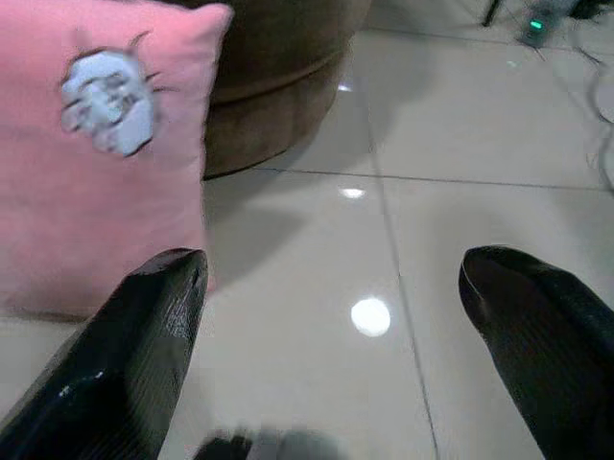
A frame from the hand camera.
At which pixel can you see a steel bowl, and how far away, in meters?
Not visible

Point to the pillow, then give the depth in meters.
[95, 153], 0.339 m

Checking: how far is pixel [51, 236] from my camera right now?
0.381 m

pixel [33, 324] or pixel [495, 263] nearer to camera
Pixel [495, 263]

